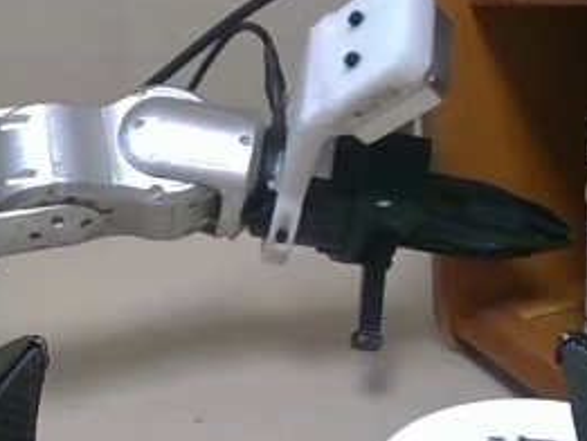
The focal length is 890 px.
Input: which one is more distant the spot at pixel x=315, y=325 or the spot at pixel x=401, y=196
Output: the spot at pixel x=315, y=325
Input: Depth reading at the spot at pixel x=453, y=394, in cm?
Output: 37.0 centimeters
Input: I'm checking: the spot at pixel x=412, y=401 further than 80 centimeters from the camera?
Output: no
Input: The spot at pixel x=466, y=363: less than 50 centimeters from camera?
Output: yes
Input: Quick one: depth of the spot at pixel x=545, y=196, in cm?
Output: 38.0 centimeters
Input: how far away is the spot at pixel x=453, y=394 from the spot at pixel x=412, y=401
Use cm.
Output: 1.7 centimeters
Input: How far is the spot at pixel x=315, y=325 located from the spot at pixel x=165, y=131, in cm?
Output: 14.5 centimeters
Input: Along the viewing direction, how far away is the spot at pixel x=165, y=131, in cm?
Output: 35.0 centimeters
